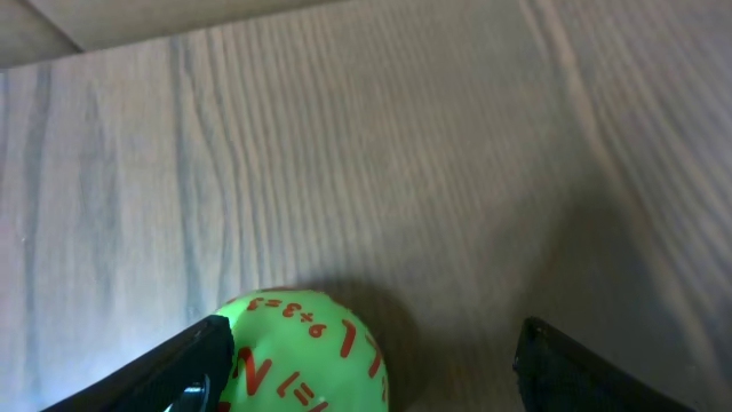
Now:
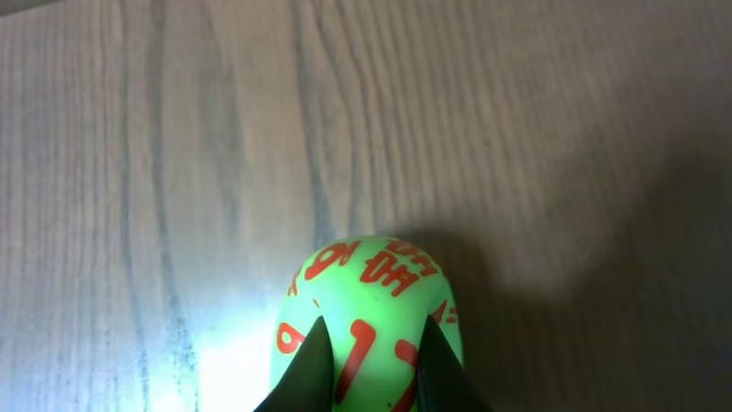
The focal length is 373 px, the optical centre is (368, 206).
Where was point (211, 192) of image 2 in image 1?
[85, 268]
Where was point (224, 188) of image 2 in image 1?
[100, 263]
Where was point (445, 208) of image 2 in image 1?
[304, 273]
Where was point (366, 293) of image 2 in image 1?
moved
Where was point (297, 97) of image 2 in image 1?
[175, 176]
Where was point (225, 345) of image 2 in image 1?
out of view
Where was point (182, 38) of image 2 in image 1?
[66, 120]
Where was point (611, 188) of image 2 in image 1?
[441, 249]
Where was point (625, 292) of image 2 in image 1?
[453, 338]
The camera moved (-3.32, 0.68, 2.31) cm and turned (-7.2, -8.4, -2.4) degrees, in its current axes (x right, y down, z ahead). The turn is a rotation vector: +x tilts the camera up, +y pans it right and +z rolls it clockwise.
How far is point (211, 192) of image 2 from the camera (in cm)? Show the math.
In image 1: (85, 268)
Lens distortion: small
Without the rotation = (85, 268) rotated by (7.2, 8.4, 2.4) degrees = (164, 207)
Disparity in x = 164 - 211 = -47 px
Pixels from centre = 164 - 368 = -204 px
Depth = (focal length · move right - pixels from centre · move ahead) / disparity = (373 · (-3.32) - (-204) · 2.31) / (-47) = (-1238.36 - (-471.24)) / (-47) = -767.12 / (-47) = 16.3 cm
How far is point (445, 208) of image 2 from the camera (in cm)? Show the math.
In image 1: (304, 273)
Lens distortion: small
Without the rotation = (304, 273) rotated by (7.2, 8.4, 2.4) degrees = (358, 223)
Disparity in x = 358 - 445 = -87 px
Pixels from centre = 358 - 368 = -10 px
Depth = (focal length · move right - pixels from centre · move ahead) / disparity = (373 · (-3.32) - (-10) · 2.31) / (-87) = (-1238.36 - (-23.1)) / (-87) = -1215.26 / (-87) = 14.0 cm
